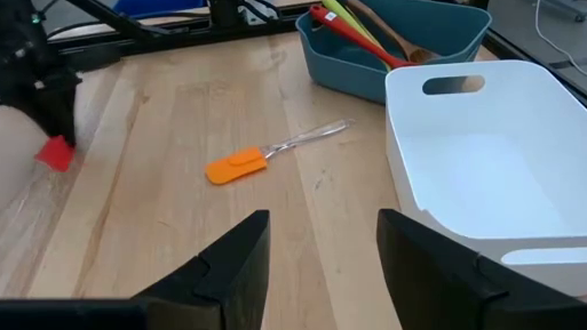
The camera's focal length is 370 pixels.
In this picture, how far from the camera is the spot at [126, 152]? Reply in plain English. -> The spot at [126, 152] sits about 41.4 cm away.
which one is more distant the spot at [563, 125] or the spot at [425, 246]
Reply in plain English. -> The spot at [563, 125] is the more distant one.
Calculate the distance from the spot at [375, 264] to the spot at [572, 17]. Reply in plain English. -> It comes to 305.2 cm.
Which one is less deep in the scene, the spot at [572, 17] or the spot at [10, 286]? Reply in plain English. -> That's the spot at [10, 286].
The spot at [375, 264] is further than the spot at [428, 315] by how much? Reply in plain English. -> 20.8 cm more distance.
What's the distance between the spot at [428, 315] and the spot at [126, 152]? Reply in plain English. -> Looks like 40.4 cm.
